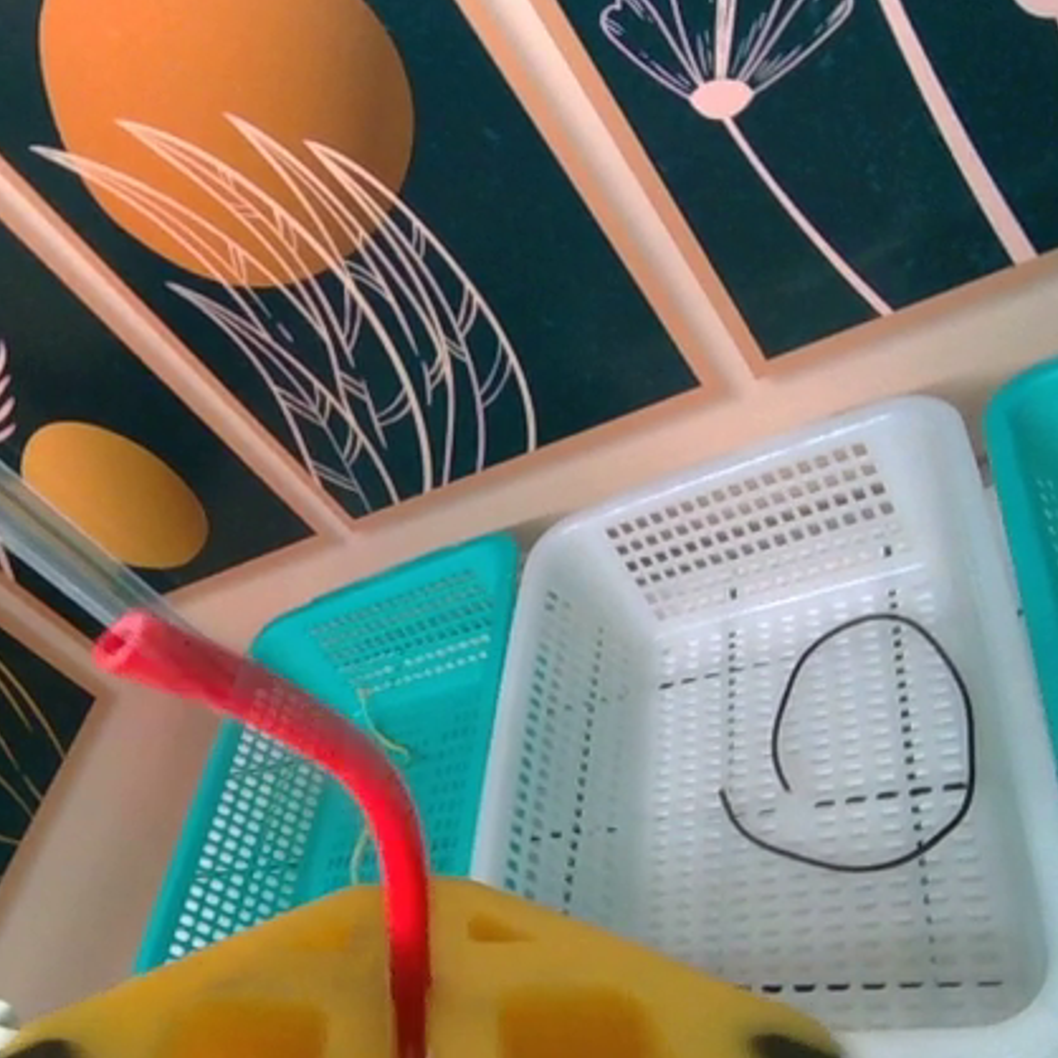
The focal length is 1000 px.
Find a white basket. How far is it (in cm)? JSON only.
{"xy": [674, 606], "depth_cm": 66.8}
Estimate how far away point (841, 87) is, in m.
0.50
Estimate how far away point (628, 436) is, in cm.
69.6
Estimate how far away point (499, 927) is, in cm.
8.0
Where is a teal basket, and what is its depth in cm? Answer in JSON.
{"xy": [398, 651], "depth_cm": 79.7}
